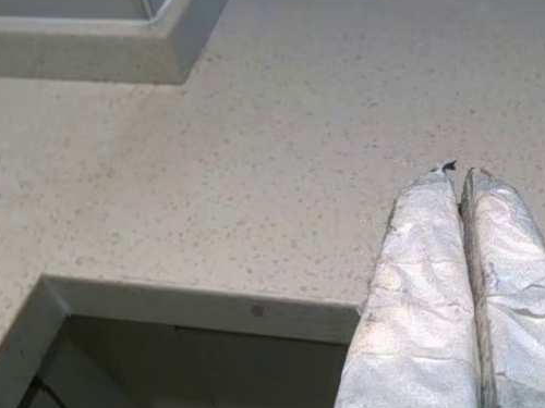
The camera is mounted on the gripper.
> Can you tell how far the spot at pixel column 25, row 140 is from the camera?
20.6 in
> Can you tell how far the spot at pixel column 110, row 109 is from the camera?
20.9 in
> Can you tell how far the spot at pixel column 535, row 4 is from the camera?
21.2 in
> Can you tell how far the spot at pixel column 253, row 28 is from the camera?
22.6 in
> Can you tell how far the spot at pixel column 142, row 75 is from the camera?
21.2 in
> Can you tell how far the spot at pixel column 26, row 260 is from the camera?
17.5 in
